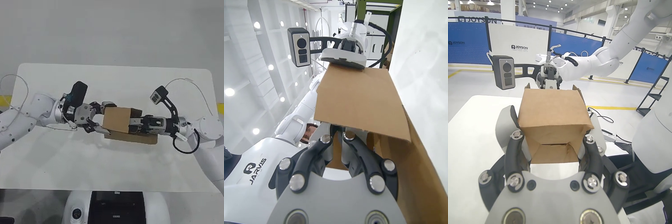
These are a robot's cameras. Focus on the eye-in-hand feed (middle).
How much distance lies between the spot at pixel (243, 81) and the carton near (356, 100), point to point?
I get 4.61 meters.

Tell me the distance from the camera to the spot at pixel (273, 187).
About 0.30 meters.

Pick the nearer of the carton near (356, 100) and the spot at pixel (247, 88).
Going with the carton near (356, 100).

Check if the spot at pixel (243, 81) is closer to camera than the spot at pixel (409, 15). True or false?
false

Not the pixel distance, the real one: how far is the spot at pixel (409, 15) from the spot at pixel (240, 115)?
I get 4.63 meters.

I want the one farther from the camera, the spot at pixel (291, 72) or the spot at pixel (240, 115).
The spot at pixel (291, 72) is farther.

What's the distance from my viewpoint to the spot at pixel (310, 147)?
0.08 meters or so.

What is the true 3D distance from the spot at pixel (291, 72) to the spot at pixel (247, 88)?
About 2.10 meters.

